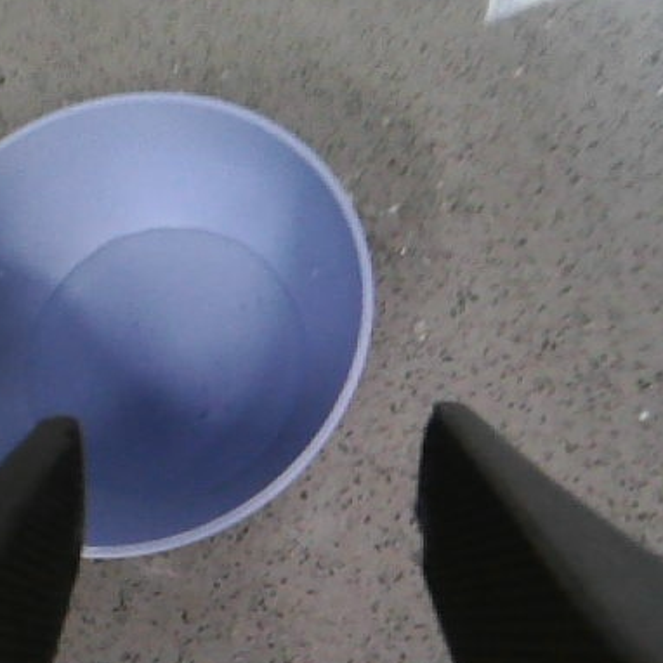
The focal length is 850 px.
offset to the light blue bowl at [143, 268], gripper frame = left by 42 mm, down by 54 mm, forward by 204 mm
